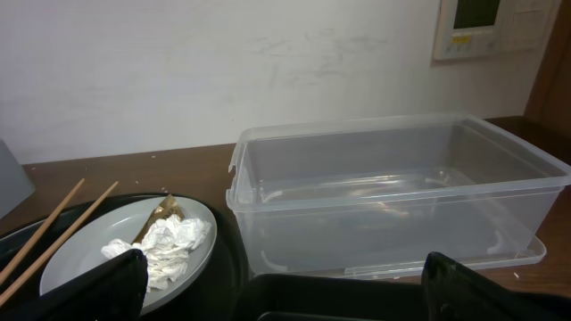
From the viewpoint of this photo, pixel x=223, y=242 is 34.5 centimeters away.
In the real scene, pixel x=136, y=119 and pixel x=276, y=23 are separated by 33.9 centimeters, point to point.
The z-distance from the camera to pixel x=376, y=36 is 53.5 centimeters.
